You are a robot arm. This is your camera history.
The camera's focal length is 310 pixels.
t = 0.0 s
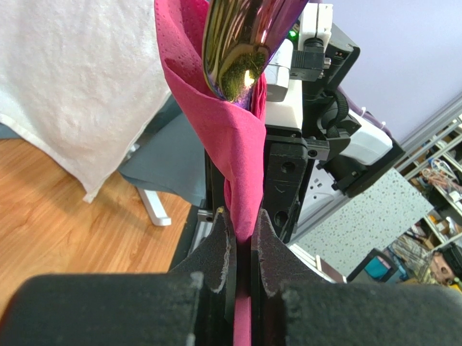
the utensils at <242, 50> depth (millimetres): 105
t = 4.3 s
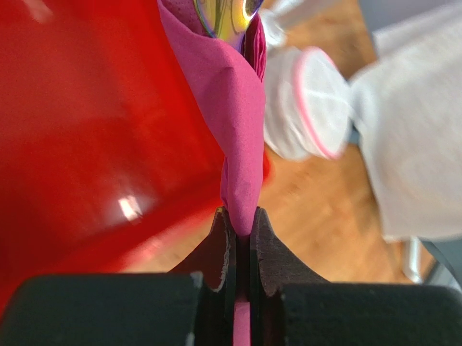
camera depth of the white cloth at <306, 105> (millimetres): 409
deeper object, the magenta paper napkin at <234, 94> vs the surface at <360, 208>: surface at <360, 208>
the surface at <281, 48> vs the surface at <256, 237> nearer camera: surface at <256, 237>
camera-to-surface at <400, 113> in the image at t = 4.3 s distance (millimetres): 531
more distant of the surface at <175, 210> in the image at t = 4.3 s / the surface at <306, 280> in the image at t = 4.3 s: surface at <175, 210> in the image at t = 4.3 s
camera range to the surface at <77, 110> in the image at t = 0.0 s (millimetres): 541
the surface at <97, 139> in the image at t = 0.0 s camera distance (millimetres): 550
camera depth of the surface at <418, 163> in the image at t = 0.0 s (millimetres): 4474
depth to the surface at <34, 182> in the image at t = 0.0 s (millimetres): 557
